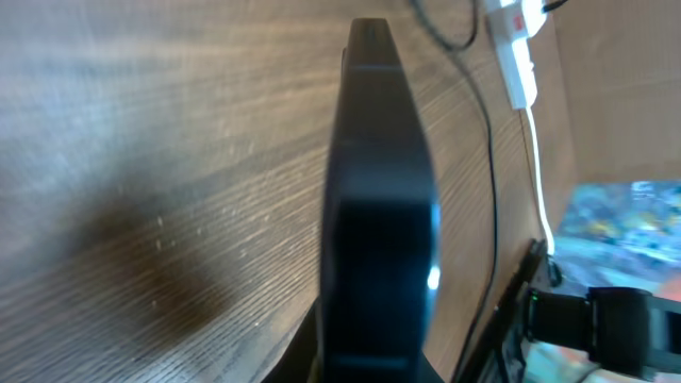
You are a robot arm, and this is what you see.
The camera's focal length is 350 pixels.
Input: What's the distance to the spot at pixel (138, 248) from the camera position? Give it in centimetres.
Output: 15.7cm
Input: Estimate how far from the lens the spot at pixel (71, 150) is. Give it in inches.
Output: 5.6in
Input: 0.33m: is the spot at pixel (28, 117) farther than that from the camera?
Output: no
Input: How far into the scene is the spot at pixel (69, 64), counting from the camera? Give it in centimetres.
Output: 14.2cm
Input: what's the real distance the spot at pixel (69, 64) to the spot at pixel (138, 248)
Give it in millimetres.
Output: 83mm
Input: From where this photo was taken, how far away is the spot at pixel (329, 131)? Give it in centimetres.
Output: 24.7cm
